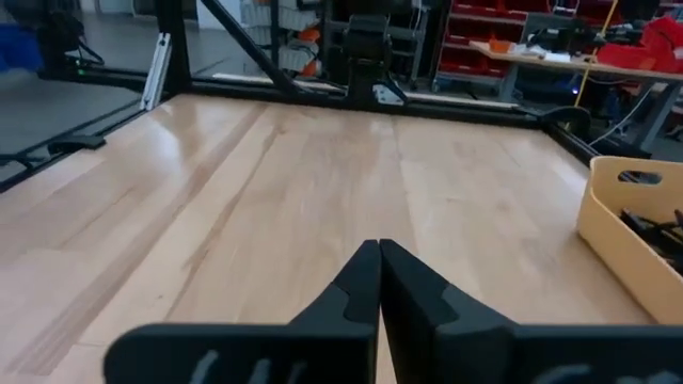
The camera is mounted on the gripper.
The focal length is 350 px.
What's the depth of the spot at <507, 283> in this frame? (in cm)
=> Around 29.5 cm
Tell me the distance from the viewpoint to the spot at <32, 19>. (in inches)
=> Around 23.8 in
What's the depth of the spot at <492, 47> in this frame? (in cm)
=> Around 236.6 cm
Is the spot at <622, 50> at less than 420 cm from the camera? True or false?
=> True
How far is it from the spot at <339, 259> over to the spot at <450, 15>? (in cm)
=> Around 445.1 cm
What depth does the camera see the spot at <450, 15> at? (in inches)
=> Around 157.3 in
